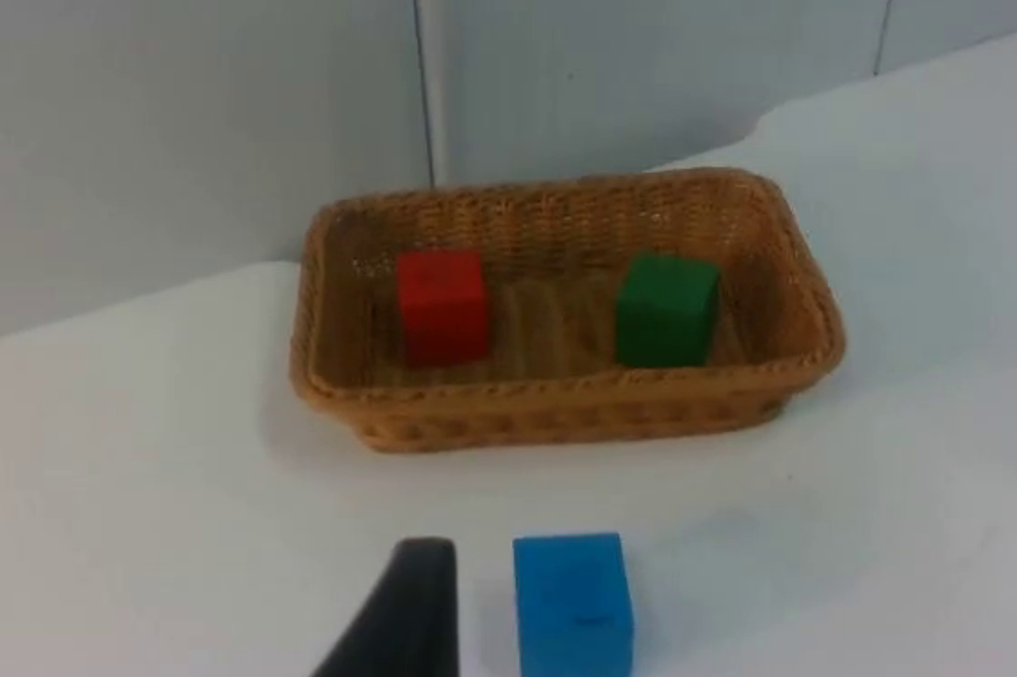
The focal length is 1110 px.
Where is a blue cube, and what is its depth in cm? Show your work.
Position in the image: (574, 608)
Edges: (519, 614), (631, 608)
Span in pixels = √((631 - 519)² + (614 - 608)²) = 112 px
Actual span ≈ 4.8 cm
Depth = focal length × actual span / span in pixels = 1110 × 4.8 / 112 = 47.6 cm
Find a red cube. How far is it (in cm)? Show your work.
Position in the image: (440, 282)
Edges: (440, 251), (447, 364)
Span in pixels = √((447 - 440)² + (364 - 251)²) = 113 px
Actual span ≈ 6.6 cm
Depth = focal length × actual span / span in pixels = 1110 × 6.6 / 113 = 64.8 cm
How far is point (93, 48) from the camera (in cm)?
62.3
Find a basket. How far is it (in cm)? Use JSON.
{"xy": [558, 245], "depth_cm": 71.1}
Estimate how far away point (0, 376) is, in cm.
67.4
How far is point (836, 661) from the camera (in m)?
0.507
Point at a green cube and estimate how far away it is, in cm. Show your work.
Position in the image: (667, 300)
Edges: (615, 308), (717, 317)
Span in pixels = √((717 - 615)² + (317 - 308)²) = 102 px
Actual span ≈ 5.7 cm
Depth = focal length × actual span / span in pixels = 1110 × 5.7 / 102 = 62.0 cm
